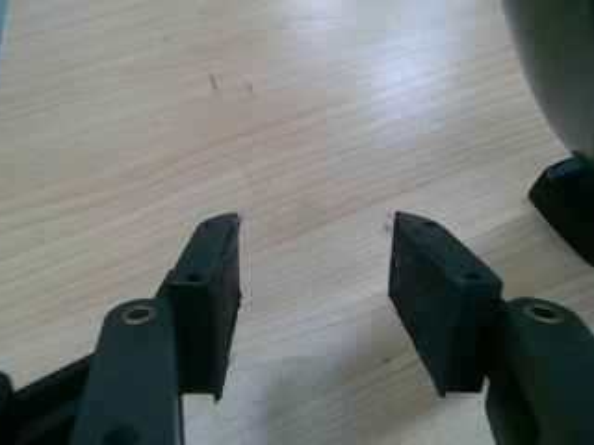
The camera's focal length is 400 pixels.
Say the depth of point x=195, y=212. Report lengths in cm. 19.8 cm or so.
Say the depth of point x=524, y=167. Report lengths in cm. 20.1 cm or so.
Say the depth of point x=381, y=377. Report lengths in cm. 14.7 cm or so.
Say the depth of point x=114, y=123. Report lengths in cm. 24.5 cm or so.
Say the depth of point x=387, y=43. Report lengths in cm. 27.4 cm or so.
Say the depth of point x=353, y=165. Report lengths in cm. 20.9 cm or so.
